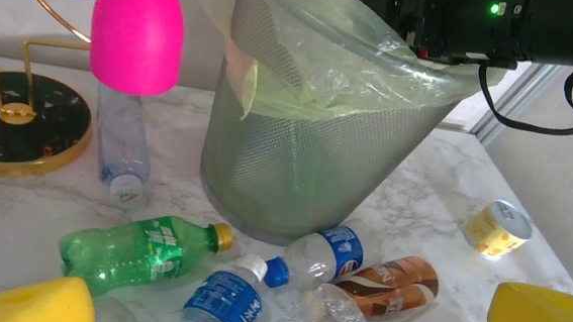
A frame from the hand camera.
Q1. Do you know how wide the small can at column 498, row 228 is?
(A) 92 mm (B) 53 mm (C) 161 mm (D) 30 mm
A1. (A) 92 mm

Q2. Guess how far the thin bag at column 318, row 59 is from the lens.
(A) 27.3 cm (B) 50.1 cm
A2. (A) 27.3 cm

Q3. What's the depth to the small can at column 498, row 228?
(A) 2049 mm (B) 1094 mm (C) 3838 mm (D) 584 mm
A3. (D) 584 mm

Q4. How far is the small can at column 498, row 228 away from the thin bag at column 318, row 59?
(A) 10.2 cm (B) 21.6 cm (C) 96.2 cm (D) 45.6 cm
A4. (D) 45.6 cm

